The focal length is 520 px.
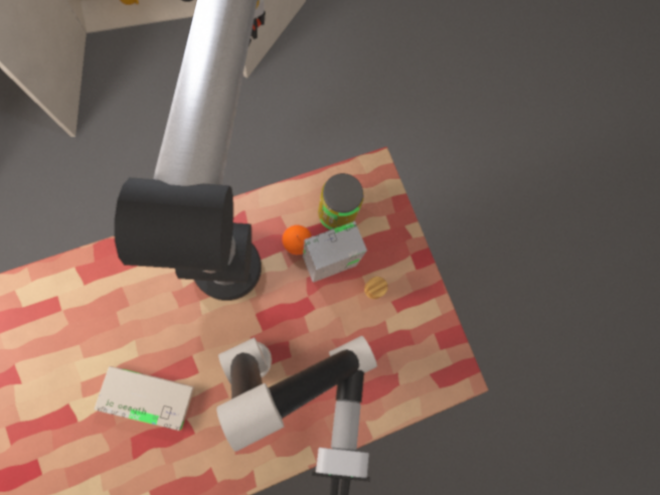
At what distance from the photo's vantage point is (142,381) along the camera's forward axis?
3.319ft

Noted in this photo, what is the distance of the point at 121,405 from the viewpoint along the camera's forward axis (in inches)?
39.39

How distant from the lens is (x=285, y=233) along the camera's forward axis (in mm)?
1063

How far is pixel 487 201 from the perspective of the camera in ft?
5.960

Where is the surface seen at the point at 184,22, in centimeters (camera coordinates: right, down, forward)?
(-51.5, -79.9, 187.2)

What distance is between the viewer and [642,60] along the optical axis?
198.1 centimetres

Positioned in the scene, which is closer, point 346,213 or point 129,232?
point 129,232

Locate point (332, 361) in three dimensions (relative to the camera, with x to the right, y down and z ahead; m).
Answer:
(0.004, 0.179, 0.815)

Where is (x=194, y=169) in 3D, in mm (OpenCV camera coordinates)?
(-159, -92, 619)

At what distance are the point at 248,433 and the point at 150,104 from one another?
146.6cm

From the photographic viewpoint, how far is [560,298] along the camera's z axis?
1.764 metres

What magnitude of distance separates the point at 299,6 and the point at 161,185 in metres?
1.527

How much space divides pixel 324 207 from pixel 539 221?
1.112m

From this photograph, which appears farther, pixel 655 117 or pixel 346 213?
pixel 655 117

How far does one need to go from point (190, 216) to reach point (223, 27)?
28.7 centimetres

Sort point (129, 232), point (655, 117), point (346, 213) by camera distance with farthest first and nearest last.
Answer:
point (655, 117) > point (346, 213) > point (129, 232)

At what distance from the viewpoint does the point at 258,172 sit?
5.839 feet

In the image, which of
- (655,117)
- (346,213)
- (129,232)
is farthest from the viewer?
(655,117)

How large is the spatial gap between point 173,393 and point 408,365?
46.8cm

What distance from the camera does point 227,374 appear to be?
84.5cm

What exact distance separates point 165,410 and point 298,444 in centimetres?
26.2

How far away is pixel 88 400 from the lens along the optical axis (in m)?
1.018
